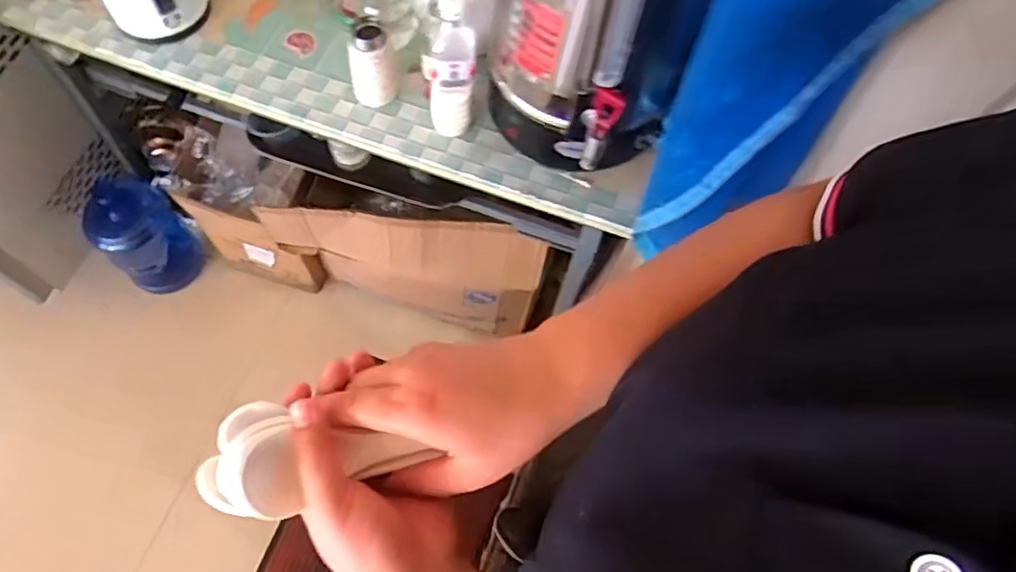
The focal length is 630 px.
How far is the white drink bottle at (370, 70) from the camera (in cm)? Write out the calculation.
Edge pixels: (364, 18), (380, 109)
Physical size: about 14.2 cm
Apparent size = sqrt((380 - 364)^2 + (109 - 18)^2) = 92 px
Distance = focal length * physical size / apparent size = 630 * 14.2 / 92 = 97.2 cm
